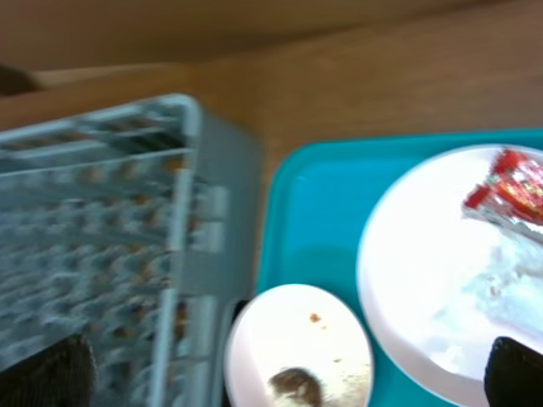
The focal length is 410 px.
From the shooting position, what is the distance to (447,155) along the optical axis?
31.1 centimetres

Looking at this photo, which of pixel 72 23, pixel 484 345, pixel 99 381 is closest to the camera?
pixel 484 345

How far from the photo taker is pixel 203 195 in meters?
0.35

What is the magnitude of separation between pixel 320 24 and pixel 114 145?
25.3 cm

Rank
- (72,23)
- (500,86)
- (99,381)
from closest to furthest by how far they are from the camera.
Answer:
(500,86)
(99,381)
(72,23)

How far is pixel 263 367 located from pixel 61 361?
0.28 metres

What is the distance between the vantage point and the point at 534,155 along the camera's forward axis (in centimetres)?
28.0

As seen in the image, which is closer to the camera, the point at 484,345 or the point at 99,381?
the point at 484,345

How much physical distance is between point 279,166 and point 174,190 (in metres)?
0.13

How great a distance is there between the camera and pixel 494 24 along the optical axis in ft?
1.12

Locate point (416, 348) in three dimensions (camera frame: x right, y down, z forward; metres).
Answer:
(0.109, 0.108, 0.301)

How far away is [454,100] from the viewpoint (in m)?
0.34

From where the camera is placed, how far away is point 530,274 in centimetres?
28.1

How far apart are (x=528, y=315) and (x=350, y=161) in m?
0.18

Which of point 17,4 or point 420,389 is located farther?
point 17,4

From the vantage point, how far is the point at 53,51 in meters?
0.55

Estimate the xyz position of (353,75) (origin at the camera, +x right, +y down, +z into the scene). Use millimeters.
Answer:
(80, -125, 399)

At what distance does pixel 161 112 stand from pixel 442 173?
24.9 centimetres

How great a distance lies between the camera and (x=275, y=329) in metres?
0.35

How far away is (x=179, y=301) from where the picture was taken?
322 millimetres

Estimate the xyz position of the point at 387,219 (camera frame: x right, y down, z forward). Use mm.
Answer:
(94, 13, 329)

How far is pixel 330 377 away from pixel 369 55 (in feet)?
0.97

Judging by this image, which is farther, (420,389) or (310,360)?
(310,360)
